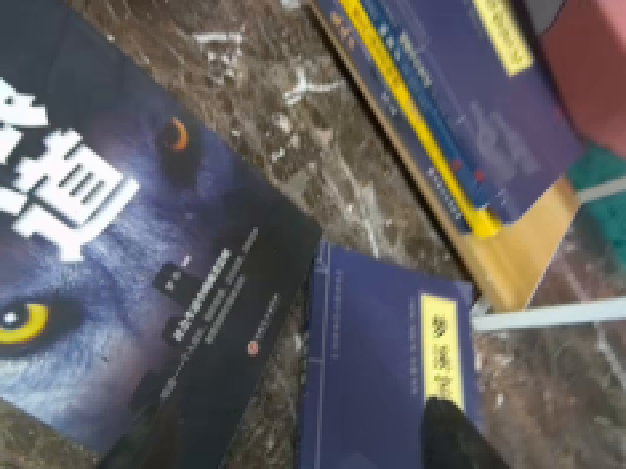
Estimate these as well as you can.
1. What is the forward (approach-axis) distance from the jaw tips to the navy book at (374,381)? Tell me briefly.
The axial distance from the jaws to the navy book at (374,381) is 0.104 meters.
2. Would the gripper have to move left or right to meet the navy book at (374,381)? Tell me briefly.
In this image, the navy book at (374,381) sits on the gripper's right.
